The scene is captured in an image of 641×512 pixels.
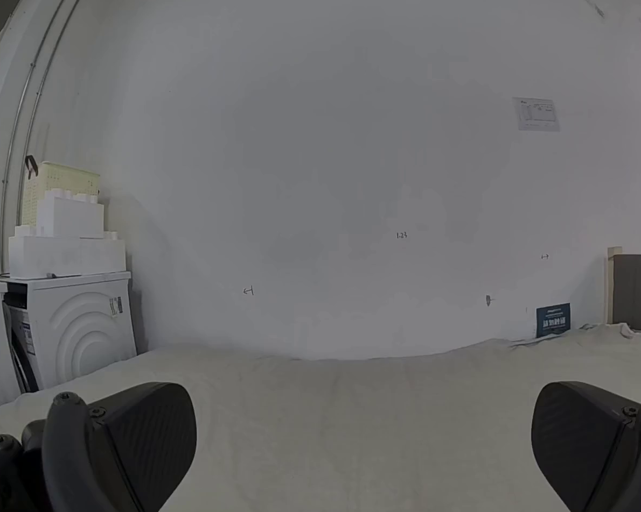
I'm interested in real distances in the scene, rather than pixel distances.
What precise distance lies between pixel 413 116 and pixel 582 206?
0.848 metres

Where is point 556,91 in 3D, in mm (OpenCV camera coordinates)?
(1071, -759, 974)

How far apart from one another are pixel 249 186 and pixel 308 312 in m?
0.577

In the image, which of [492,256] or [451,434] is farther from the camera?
[492,256]

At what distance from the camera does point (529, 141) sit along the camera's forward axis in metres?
1.020

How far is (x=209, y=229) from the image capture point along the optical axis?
129.8 cm

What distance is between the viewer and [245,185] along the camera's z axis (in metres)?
1.258

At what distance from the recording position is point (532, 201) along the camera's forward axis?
3.373 feet

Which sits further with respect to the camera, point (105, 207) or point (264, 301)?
point (105, 207)

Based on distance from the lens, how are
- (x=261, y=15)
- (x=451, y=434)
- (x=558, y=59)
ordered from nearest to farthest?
(x=451, y=434) < (x=558, y=59) < (x=261, y=15)

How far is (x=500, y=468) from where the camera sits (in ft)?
1.256

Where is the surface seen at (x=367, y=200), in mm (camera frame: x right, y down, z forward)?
(181, -214, 1160)

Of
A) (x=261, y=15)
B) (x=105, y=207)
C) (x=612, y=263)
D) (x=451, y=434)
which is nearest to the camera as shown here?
(x=451, y=434)

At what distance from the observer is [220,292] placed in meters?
1.293

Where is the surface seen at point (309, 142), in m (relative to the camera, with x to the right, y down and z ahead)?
(-0.053, -0.466, 1.199)

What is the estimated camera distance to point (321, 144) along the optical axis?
119.0 centimetres

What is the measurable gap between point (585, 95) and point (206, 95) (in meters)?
1.869

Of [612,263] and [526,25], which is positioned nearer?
[612,263]

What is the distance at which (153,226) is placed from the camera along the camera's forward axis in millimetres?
1367

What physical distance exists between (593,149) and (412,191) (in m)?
0.928

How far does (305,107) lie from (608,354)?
4.809 feet

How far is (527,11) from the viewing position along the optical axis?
969 mm

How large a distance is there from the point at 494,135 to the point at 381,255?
0.695 m
